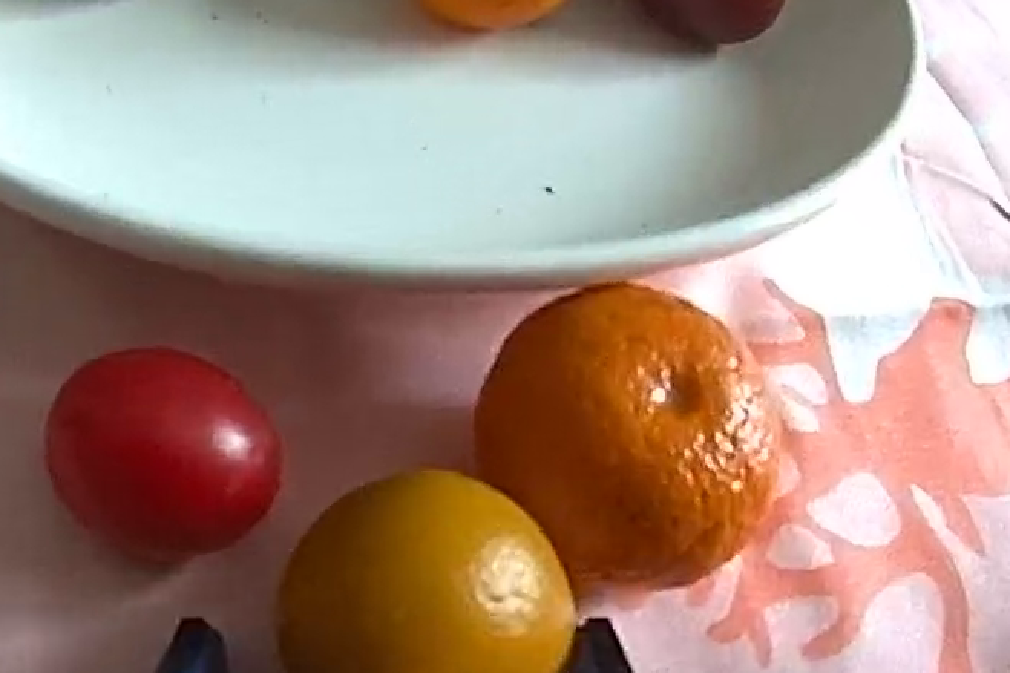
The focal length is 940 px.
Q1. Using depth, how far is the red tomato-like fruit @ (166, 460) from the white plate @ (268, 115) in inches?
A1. 3.3 inches

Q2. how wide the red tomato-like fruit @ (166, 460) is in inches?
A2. 1.3 inches

